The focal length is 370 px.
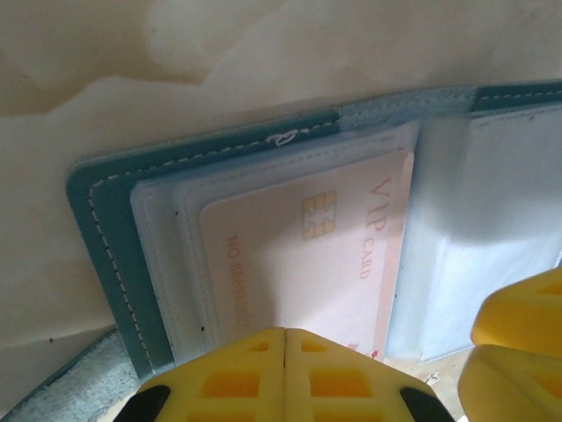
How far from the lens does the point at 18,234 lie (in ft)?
0.220

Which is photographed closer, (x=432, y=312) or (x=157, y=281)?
(x=157, y=281)

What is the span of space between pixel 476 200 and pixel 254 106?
68 mm

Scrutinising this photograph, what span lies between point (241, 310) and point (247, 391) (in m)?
0.019

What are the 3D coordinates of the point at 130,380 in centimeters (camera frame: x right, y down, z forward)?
(-3.6, 4.1, 8.9)

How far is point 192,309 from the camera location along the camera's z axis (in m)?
0.083

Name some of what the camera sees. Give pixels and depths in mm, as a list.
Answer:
- card (308, 255): 90 mm

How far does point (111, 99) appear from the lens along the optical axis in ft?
0.212

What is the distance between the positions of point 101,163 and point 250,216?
0.030 metres

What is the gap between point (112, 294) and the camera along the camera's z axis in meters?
0.078

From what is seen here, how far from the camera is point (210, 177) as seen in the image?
0.071 m

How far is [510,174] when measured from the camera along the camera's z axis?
0.339 ft

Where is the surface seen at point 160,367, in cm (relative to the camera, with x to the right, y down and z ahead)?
(-2.9, 3.8, 8.9)

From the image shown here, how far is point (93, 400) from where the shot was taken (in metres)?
0.086

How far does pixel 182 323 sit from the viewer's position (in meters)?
0.084

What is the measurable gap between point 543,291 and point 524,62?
74mm

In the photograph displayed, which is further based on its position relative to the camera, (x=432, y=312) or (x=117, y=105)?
(x=432, y=312)
